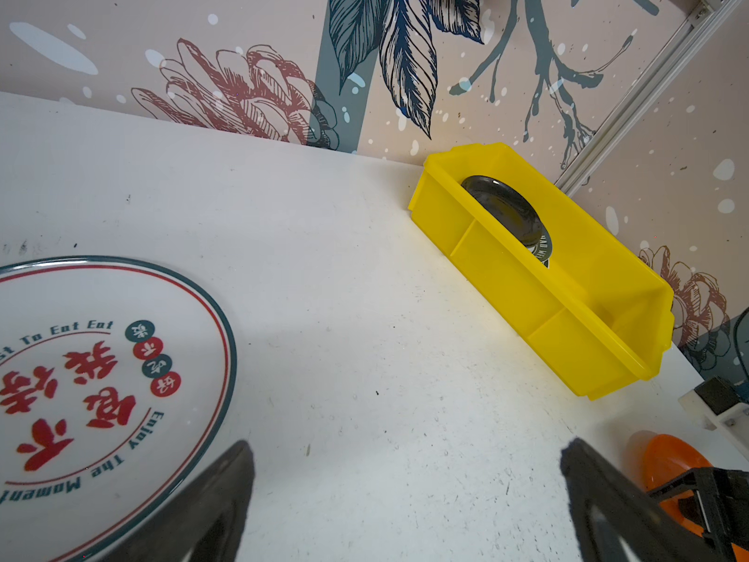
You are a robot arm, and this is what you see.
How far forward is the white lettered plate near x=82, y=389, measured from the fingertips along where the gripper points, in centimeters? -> 10.2 cm.
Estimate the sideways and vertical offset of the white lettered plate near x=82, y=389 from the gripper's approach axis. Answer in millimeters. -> Go 221 mm to the left and 76 mm down.
